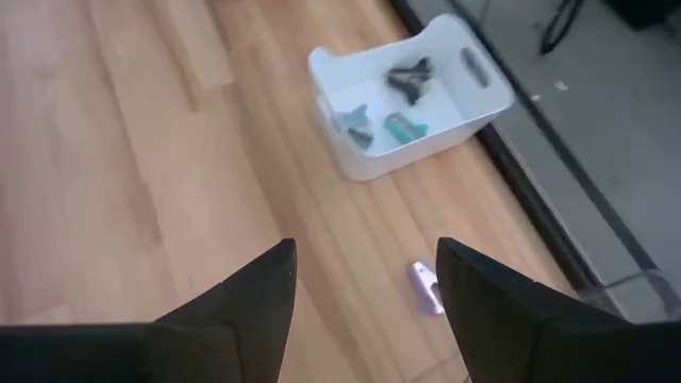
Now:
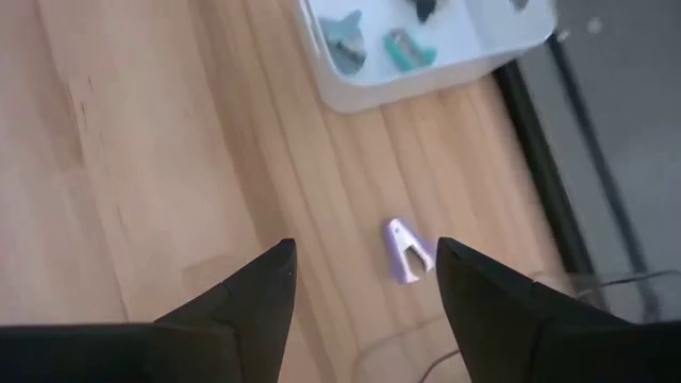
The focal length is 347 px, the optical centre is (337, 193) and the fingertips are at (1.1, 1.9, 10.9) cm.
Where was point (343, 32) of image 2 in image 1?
[353, 121]
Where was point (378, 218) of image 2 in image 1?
[403, 263]
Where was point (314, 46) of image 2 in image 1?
[333, 133]
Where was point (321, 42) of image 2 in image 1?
[340, 128]
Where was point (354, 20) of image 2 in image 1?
[362, 111]
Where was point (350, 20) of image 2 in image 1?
[358, 111]
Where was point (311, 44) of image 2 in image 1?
[330, 132]
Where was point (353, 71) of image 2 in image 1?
[366, 148]
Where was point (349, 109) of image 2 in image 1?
[366, 177]
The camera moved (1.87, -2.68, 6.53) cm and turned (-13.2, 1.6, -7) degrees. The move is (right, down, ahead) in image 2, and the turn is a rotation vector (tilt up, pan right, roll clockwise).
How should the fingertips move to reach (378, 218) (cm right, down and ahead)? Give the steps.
Same point in image 1: (403, 263)
Lens distortion: small
Without the rotation = (403, 263) rotated by (13.2, -1.6, 7) degrees = (388, 189)
Parallax in y = 189 - 218 = -29 px
Pixels from centre = 189 - 193 = -4 px
Depth = (focal length * move down - pixels from centre * move ahead) / parallax = (347 * (-2.68) - (-4) * 6.53) / (-29) = (-929.96 - (-26.12)) / (-29) = -903.84 / (-29) = 31.2 cm
Right of the camera = (x - centre x) * depth / focal length = (378 - 337) * 31.2 / 347 = 3.7 cm
Down from the camera = (y - centre y) * depth / focal length = (218 - 193) * 31.2 / 347 = 2.2 cm
From the fingertips = (right, down, depth) - fingertips = (3.7, 2.2, 31.2) - (1.1, 1.9, 10.9) = (2.6, 0.3, 20.3) cm
Between the fingers? no
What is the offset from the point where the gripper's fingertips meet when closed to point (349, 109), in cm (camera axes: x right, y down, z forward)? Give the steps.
Same point in image 1: (366, 177)
Lens distortion: small
Without the rotation = (366, 177) rotated by (13.2, -1.6, 7) degrees = (364, 98)
Parallax in x = 364 - 349 = 15 px
Pixels from centre = 364 - 337 = 27 px
Depth = (focal length * move right - pixels from centre * move ahead) / parallax = (347 * 1.87 - 27 * 6.53) / 15 = (648.89 - 176.31) / 15 = 472.58 / 15 = 31.5 cm
Right of the camera = (x - centre x) * depth / focal length = (349 - 337) * 31.5 / 347 = 1.1 cm
Down from the camera = (y - centre y) * depth / focal length = (109 - 193) * 31.5 / 347 = -7.6 cm
From the fingertips = (right, down, depth) - fingertips = (1.1, -7.6, 31.5) - (1.1, 1.9, 10.9) = (0.0, -9.5, 20.6) cm
Between the fingers? no
